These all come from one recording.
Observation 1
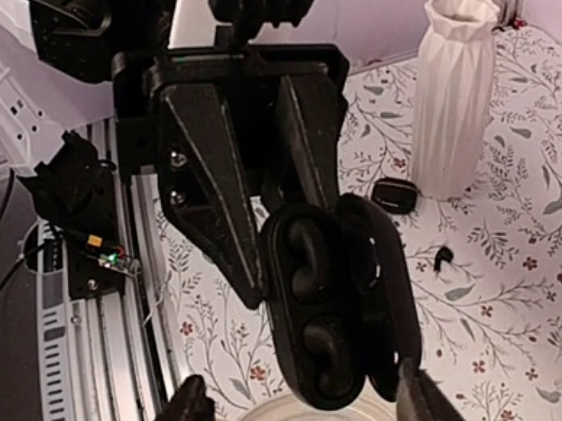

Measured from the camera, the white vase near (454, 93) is 45.8 cm away.
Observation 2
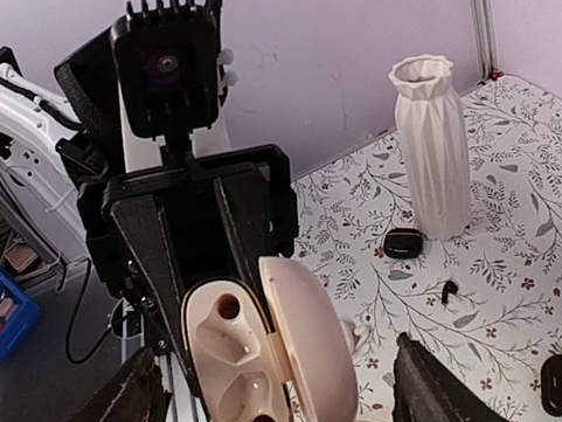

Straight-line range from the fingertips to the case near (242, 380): 1.1 cm.
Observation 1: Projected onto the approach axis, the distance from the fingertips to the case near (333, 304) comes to 4.5 cm.
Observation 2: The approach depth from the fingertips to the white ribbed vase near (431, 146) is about 31.5 cm.
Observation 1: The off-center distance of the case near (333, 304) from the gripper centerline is 0.9 cm right.
